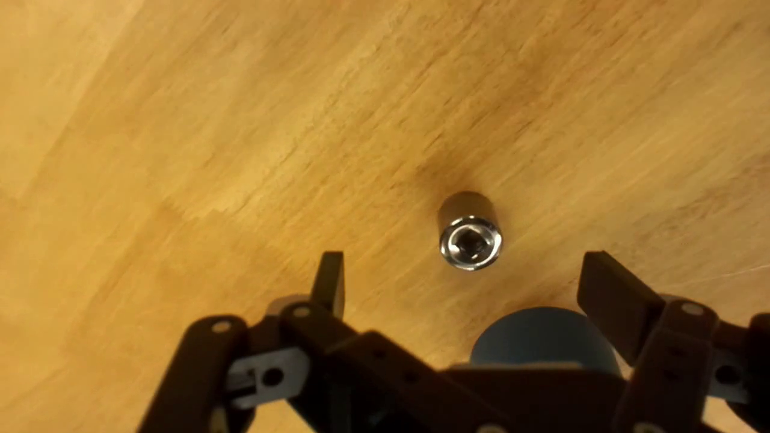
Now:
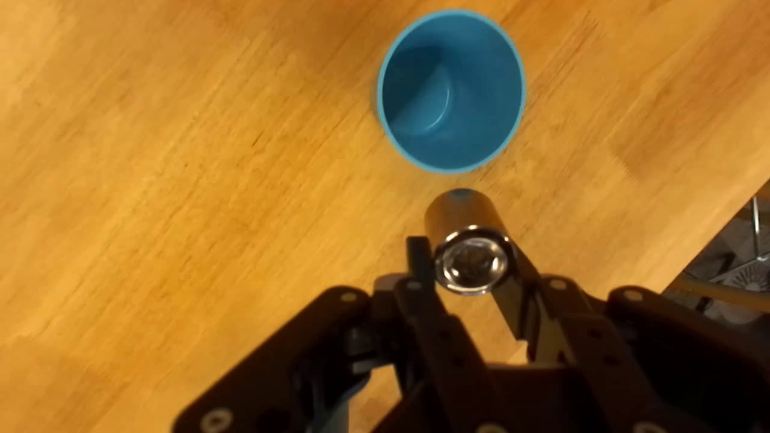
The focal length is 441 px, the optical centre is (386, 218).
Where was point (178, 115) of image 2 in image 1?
out of view
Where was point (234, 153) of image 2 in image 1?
out of view
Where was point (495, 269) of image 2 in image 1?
moved
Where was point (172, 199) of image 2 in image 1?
[432, 35]
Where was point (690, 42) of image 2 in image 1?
out of view
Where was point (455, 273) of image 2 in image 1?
moved
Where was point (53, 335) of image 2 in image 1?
[247, 217]
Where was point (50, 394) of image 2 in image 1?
[237, 289]
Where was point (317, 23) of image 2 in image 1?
out of view
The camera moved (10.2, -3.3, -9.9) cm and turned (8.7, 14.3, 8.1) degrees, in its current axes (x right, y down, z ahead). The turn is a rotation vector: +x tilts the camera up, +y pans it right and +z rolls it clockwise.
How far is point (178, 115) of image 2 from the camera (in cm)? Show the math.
In image 1: out of view, so can't triangulate
Depth by eye: about 27.4 cm
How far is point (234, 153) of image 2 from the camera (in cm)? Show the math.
In image 1: out of view, so can't triangulate
Depth by eye: about 28.6 cm
